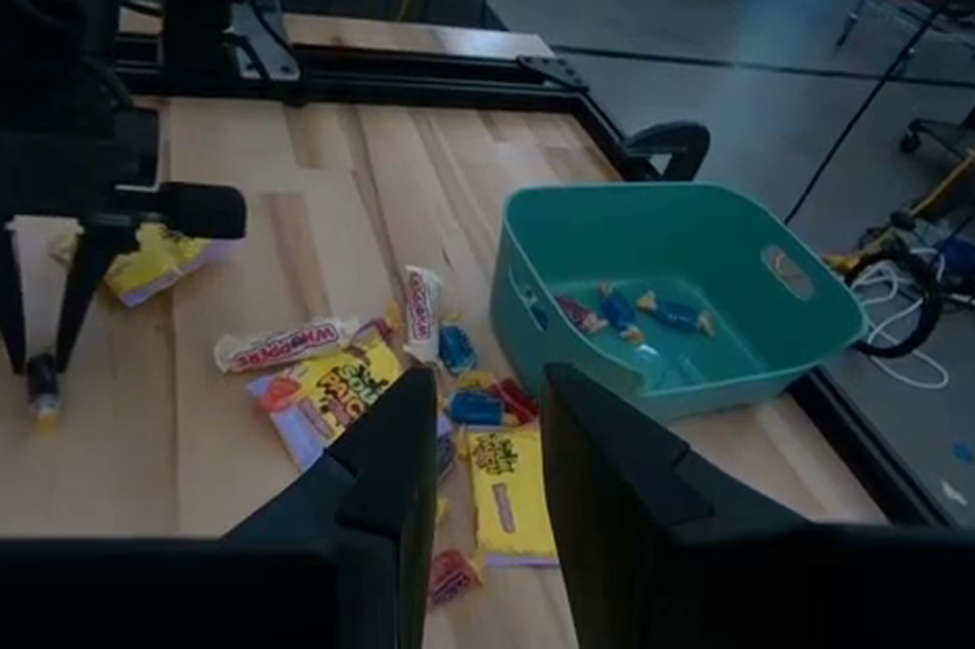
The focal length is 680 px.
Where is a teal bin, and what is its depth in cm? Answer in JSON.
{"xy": [681, 241], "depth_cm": 49.3}
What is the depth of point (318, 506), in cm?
6.3
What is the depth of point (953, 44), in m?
3.661
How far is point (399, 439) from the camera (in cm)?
7.9
